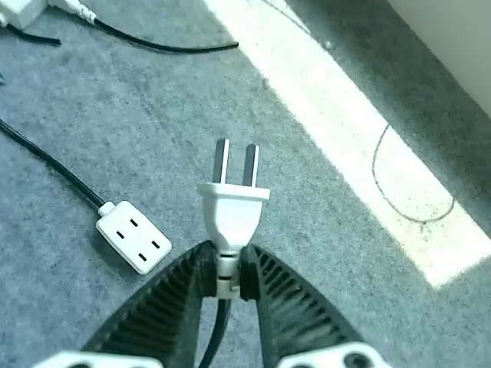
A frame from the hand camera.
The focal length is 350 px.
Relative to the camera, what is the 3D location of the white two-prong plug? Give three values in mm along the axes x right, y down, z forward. (-8, 7, 127)
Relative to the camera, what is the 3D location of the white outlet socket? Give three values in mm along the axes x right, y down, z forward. (-83, 36, 239)
